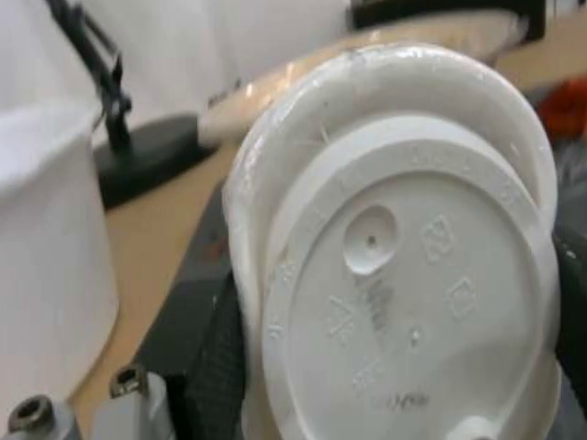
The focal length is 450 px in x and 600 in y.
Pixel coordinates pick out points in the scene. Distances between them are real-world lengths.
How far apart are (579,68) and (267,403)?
421 mm

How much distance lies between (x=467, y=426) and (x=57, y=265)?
193 millimetres

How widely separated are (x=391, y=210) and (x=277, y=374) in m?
0.039

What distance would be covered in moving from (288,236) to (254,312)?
0.069 feet

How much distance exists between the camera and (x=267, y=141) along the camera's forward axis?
0.110 metres

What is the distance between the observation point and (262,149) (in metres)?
0.110

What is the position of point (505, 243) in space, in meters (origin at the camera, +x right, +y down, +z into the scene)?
(0.051, 0.004, 0.102)

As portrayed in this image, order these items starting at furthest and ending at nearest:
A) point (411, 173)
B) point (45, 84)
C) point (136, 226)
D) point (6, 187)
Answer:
1. point (45, 84)
2. point (136, 226)
3. point (6, 187)
4. point (411, 173)

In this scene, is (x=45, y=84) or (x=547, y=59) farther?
(x=45, y=84)

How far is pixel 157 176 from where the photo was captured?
1.553ft

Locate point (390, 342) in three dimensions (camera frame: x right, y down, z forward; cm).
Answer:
(2.3, 2.2, 10.6)

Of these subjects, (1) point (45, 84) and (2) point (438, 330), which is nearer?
(2) point (438, 330)

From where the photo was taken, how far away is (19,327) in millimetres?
210

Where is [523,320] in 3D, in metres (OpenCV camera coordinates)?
(0.057, 0.019, 0.105)

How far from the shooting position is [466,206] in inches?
3.97

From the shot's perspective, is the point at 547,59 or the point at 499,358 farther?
the point at 547,59

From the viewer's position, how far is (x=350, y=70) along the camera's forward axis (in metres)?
0.106

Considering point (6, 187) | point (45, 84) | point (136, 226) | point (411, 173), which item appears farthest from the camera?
point (45, 84)

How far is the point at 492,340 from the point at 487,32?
0.777ft

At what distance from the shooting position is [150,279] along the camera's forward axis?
1.058ft

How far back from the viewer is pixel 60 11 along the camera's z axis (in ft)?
1.674

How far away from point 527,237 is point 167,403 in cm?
8.3

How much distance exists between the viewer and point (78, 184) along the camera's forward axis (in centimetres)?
23.8
